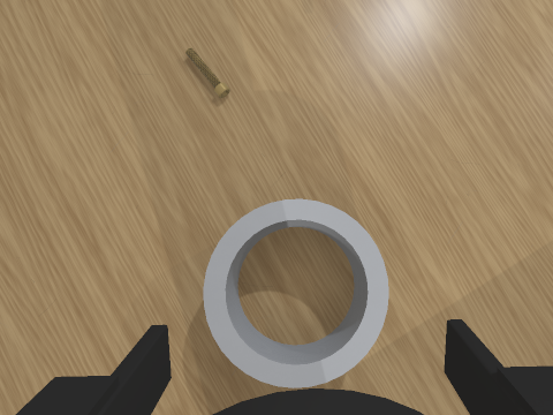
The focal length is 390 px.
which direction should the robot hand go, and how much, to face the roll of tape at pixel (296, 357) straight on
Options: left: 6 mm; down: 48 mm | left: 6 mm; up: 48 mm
left: 6 mm; down: 48 mm
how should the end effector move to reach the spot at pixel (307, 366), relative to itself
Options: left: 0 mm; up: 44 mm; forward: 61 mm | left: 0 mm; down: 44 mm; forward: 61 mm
left: 0 mm; down: 44 mm; forward: 61 mm
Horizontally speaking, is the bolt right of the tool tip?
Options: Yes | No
No
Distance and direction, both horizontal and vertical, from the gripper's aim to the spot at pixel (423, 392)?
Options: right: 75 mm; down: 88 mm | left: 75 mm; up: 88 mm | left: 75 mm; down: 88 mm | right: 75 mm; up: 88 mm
right: 75 mm; down: 88 mm
